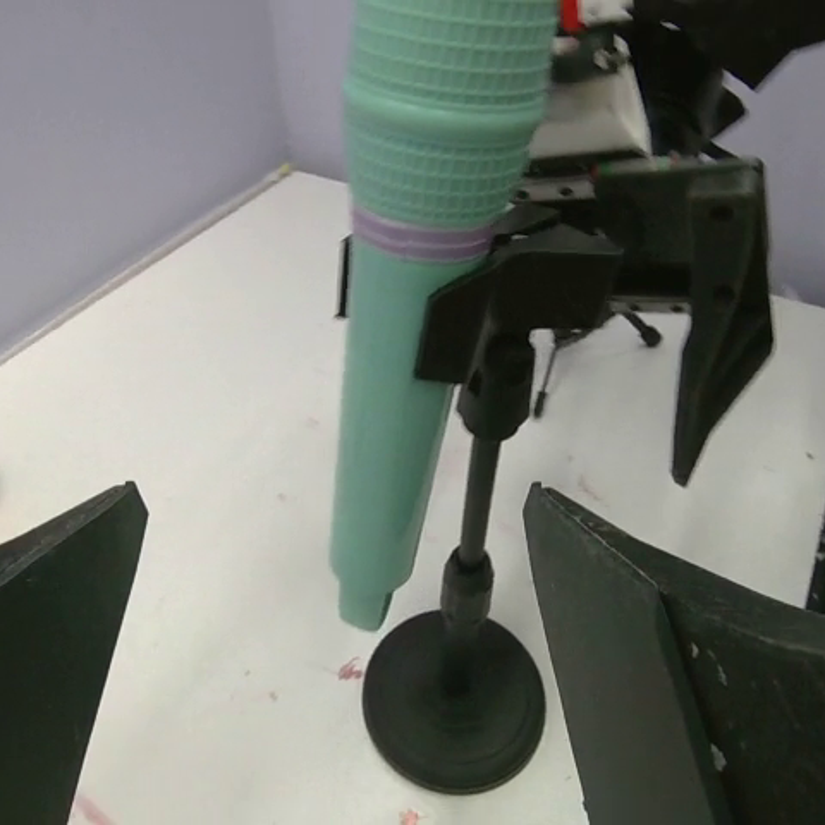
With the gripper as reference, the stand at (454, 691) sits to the right.
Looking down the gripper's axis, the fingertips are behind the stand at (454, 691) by 0.05 m.
